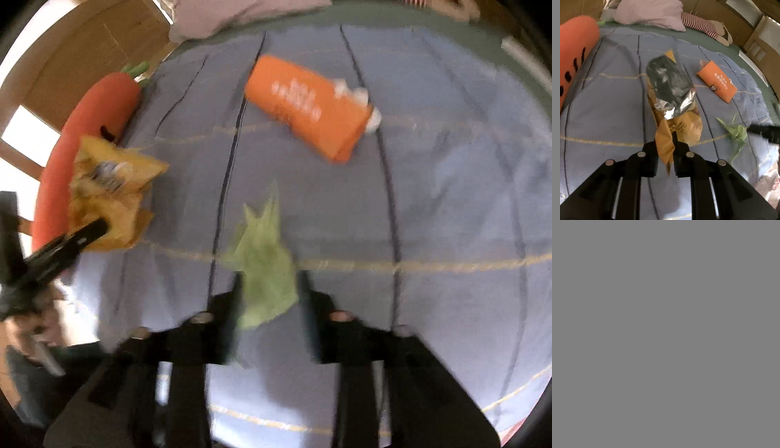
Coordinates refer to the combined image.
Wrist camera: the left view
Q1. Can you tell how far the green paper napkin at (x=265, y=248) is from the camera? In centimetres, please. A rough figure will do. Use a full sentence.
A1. The green paper napkin at (x=265, y=248) sits 18 cm from the camera.

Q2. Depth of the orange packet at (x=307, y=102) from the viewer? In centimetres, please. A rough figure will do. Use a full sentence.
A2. From the lens, the orange packet at (x=307, y=102) is about 17 cm away.

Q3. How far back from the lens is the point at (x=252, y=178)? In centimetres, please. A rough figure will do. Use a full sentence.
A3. From the viewpoint of this photo, the point at (x=252, y=178) is 21 cm away.

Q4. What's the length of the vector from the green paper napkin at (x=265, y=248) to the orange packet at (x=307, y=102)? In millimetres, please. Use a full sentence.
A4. Measured in 3D, the distance from the green paper napkin at (x=265, y=248) to the orange packet at (x=307, y=102) is 138 mm.

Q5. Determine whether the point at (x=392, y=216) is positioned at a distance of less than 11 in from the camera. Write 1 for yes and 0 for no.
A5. 1

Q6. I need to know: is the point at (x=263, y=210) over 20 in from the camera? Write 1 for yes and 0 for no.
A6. 0

